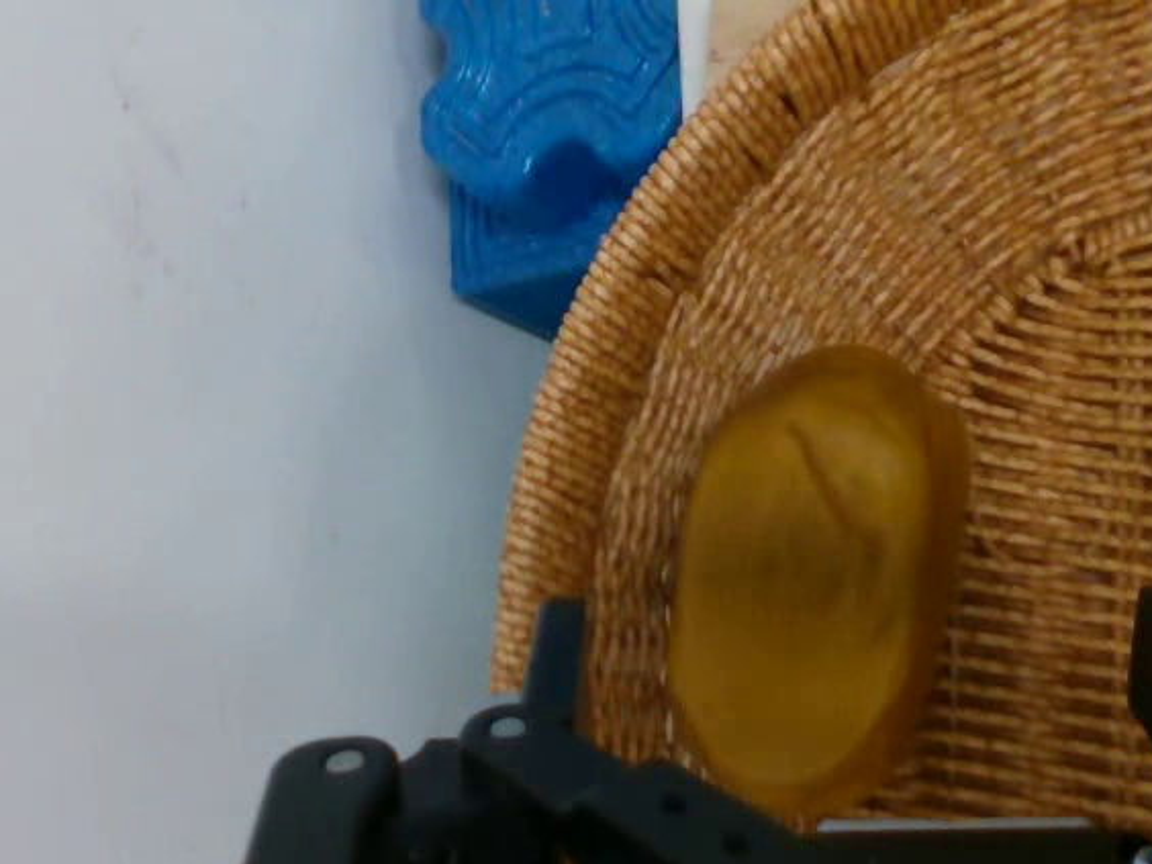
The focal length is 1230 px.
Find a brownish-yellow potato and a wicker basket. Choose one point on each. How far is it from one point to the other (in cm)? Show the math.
Brownish-yellow potato: pixel (824, 515), depth ≈ 22.9 cm
Wicker basket: pixel (1042, 203), depth ≈ 26.7 cm
Difference in the image plane ≈ 8.4 cm
Depth difference = 26.7 - 22.9 = 3.8 cm
Distance = √(difference in the image plane² + depth difference²) = √(8.4² + 3.8²) = 9.2 cm
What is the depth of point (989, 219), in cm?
26.8
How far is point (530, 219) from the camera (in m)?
0.46
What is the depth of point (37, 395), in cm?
33.9
